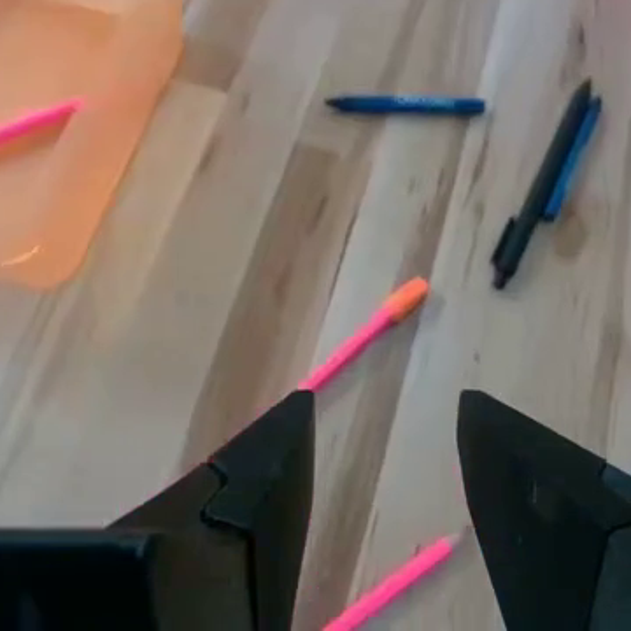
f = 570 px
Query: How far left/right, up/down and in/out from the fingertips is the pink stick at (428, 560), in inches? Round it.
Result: Right: 1 in, then down: 5 in, then forward: 4 in.
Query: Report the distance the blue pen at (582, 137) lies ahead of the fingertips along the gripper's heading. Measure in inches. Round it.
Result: 9 in.
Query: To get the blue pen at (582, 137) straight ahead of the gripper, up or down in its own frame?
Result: Up.
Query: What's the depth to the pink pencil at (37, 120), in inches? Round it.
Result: 12 in.
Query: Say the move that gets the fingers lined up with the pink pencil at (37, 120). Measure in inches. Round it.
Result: Left: 7 in, then up: 2 in.
